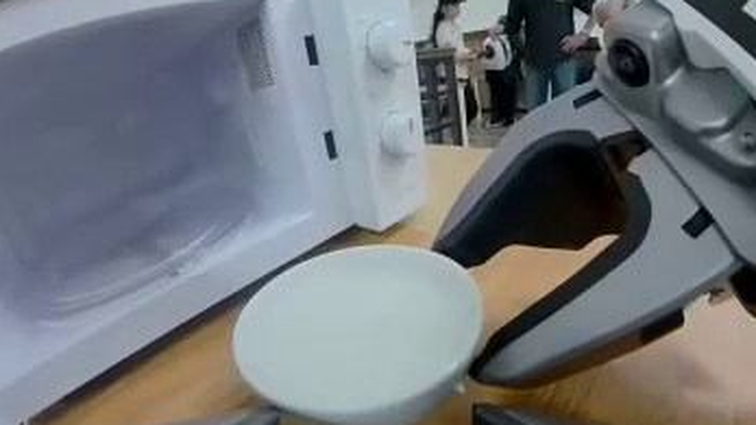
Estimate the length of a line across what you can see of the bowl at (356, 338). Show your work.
Real size ≈ 7.5 cm
Edge pixels: (234, 344), (480, 344)
Apparent size = 480 - 234 = 246 px
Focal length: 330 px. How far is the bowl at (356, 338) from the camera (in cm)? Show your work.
Distance from the camera = focal length · real size / apparent size = 330 · 7.5 / 246 = 10.1 cm
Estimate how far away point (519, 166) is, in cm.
13.8
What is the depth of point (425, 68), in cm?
167.8
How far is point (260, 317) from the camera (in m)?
0.107
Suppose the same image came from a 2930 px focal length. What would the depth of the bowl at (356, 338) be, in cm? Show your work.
Distance from the camera = focal length · real size / apparent size = 2930 · 7.5 / 246 = 89.3 cm
